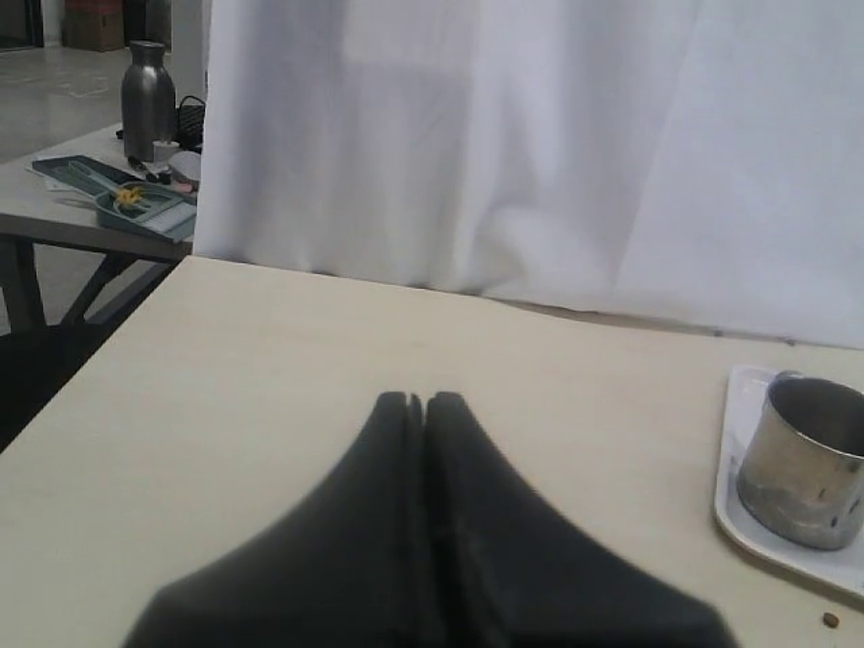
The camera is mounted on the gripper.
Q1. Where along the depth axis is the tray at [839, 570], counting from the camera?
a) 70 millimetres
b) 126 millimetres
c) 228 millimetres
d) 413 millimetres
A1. d) 413 millimetres

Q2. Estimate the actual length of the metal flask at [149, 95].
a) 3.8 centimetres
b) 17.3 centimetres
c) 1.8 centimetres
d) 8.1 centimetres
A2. b) 17.3 centimetres

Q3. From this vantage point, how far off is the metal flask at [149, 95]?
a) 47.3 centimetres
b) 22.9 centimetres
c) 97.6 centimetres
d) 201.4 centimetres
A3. c) 97.6 centimetres

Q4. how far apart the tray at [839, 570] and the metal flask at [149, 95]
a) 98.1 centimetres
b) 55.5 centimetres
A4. a) 98.1 centimetres

